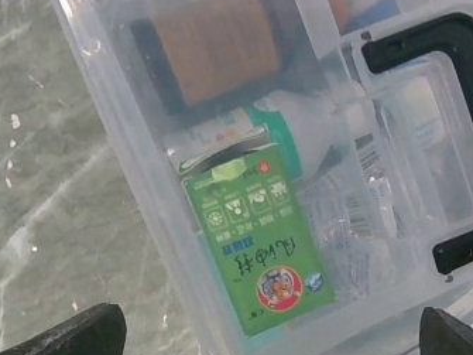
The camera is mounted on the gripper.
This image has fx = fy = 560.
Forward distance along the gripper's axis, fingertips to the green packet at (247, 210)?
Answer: 0.042 meters
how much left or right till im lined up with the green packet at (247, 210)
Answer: Left: 0.016 meters
